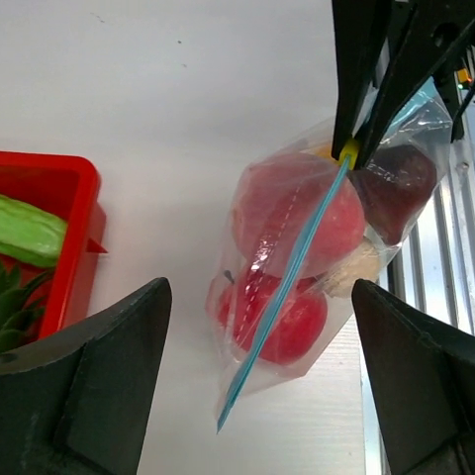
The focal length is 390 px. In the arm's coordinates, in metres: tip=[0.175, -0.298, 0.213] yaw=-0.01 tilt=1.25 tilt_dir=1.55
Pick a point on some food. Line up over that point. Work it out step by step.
Food: at (3, 225)
Where the gripper would land: (262, 310)
Error right in the image ≈ -0.214 m
Error up in the image ≈ 0.090 m
Image right, in the arm's axes = (cos(yaw), sin(yaw)) = (cos(-0.01), sin(-0.01)) = (1.000, -0.010)
Image up, in the arm's axes = (-sin(yaw), cos(yaw)) = (0.010, 1.000)
Move = error right × image right + error up × image up = -0.214 × (1.000, -0.010) + 0.090 × (0.010, 1.000) = (-0.213, 0.092) m
New position = tip + move = (0.175, -0.298) + (-0.213, 0.092) = (-0.038, -0.206) m
Length of the move = √((-0.213)² + 0.092²) = 0.232 m
Lined up before the move (within 0.02 m)? 0.232 ≥ 0.02, so no
